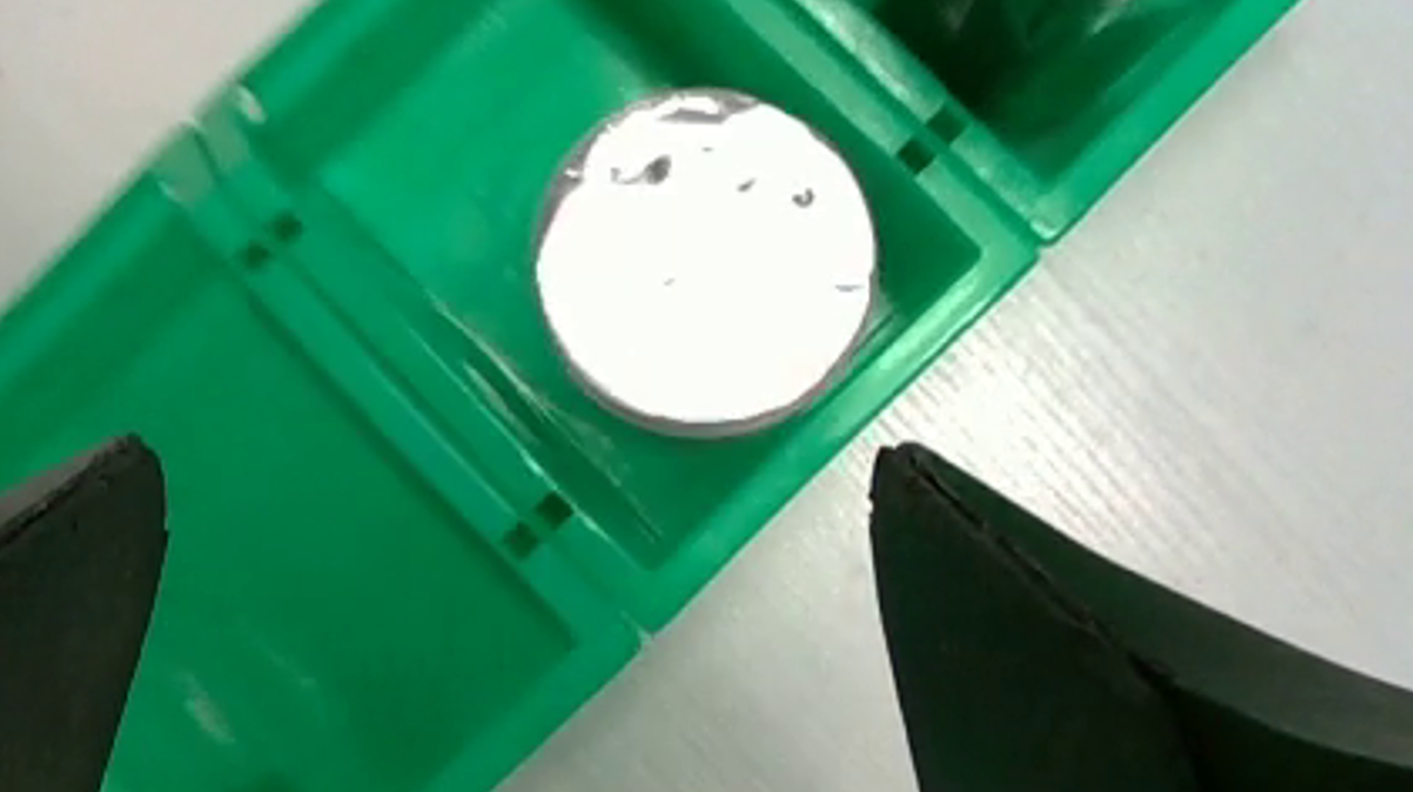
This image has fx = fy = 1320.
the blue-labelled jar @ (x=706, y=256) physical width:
0.06m.
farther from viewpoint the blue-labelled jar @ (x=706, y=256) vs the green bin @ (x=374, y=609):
The green bin.
